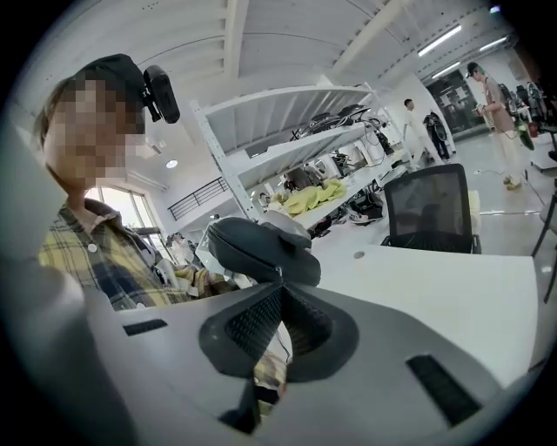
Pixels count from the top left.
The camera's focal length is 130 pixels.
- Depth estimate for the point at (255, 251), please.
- 108 mm.
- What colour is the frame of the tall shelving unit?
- The shelving unit's frame is white.
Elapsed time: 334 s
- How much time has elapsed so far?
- So far, 334 seconds have elapsed.
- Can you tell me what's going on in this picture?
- A wide fisheye view from a gripper shows a dark rounded object at its jaws over a table, with someone close by on the left and shelves, a chair and other people in a bright workshop behind.
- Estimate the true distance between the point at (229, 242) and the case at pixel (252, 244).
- 20 mm.
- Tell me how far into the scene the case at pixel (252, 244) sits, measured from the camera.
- 110 mm.
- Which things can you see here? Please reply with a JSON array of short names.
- ["person", "cap", "shirt", "table", "chair", "shelves", "cloth", "dark case", "gripper", "ceiling lights", "window"]
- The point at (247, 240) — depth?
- 109 mm.
